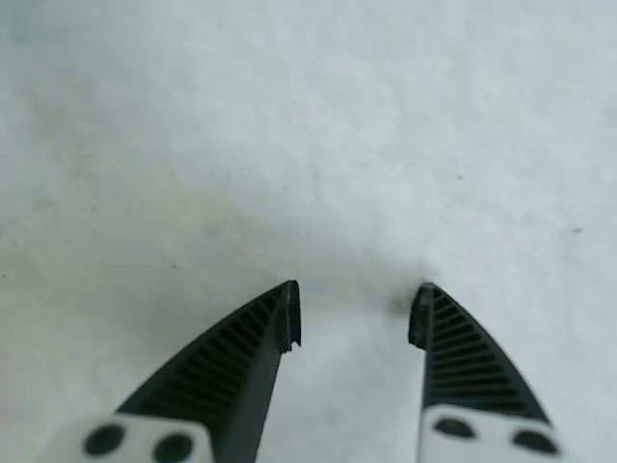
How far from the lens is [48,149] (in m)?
0.112

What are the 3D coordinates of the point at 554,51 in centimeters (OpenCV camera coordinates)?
(5.4, -4.1, 9.9)

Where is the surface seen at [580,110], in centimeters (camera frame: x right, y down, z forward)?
(6.2, -2.9, 10.3)

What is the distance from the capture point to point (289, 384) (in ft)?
0.427

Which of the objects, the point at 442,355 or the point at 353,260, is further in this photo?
the point at 353,260

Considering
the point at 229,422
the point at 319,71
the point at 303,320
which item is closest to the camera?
the point at 229,422

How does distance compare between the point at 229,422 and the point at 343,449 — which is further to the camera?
the point at 343,449

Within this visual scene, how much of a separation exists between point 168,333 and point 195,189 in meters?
0.044

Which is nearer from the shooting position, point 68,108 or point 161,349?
point 68,108

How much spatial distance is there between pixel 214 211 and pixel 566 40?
93 millimetres

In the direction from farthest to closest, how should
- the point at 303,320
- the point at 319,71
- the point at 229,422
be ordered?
the point at 303,320
the point at 319,71
the point at 229,422

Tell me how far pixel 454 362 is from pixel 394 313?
0.030 m

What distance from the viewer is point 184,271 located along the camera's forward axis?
0.396 feet

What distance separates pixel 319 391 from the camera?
131mm

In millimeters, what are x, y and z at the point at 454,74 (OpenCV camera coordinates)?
(32, -37, 102)

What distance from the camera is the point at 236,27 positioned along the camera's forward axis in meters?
0.101

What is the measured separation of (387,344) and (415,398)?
0.020 meters

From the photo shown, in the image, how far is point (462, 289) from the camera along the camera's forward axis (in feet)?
0.388

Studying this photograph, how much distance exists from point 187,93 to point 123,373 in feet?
0.280

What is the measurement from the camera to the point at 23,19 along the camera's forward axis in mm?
103

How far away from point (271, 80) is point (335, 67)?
0.015 meters

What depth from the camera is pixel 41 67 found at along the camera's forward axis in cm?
10.6

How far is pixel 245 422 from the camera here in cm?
8.6
